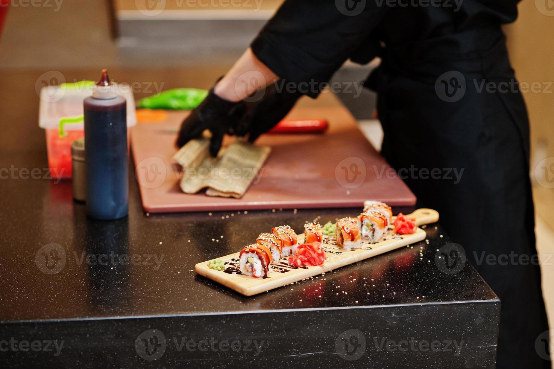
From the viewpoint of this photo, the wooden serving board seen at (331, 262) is 4.7 ft away.
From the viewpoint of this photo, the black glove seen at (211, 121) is 6.0 ft away.
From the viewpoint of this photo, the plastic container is 5.6 ft away.
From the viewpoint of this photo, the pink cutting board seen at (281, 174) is 5.9 ft away.
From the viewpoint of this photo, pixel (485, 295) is 4.6 ft away.
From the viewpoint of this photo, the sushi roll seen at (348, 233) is 4.8 ft away.
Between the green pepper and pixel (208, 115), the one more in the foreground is pixel (208, 115).
